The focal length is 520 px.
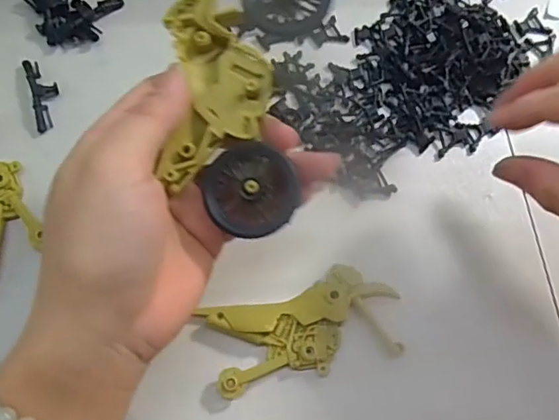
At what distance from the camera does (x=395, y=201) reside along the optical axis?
293 millimetres

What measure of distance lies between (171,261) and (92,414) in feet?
0.199

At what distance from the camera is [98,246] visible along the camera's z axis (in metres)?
0.169

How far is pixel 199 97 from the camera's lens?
8.45 inches

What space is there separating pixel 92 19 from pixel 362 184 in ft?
0.643

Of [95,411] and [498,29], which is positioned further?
[498,29]

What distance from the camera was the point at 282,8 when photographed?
0.713 ft

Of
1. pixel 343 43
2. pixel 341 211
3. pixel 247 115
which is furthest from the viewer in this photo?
pixel 343 43

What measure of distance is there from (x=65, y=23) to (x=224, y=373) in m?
0.231

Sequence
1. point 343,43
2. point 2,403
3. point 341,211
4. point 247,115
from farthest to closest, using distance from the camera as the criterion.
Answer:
point 343,43, point 341,211, point 247,115, point 2,403

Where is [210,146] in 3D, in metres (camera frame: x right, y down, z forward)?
(-0.028, -0.026, 0.213)

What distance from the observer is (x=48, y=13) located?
0.322 metres

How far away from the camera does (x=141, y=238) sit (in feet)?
0.589

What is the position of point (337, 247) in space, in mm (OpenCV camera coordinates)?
(32, 21, 288)

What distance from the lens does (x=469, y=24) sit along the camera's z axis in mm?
327

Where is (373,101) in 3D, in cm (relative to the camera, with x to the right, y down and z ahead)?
(5.6, -6.5, 31.5)

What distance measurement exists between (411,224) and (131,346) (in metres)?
0.165

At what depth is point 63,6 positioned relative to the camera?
1.066ft

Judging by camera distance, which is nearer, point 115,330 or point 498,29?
point 115,330

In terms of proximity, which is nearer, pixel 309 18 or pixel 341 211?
pixel 309 18

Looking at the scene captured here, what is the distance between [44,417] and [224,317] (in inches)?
4.19

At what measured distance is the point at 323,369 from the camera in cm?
26.1

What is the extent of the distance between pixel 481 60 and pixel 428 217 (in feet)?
0.346
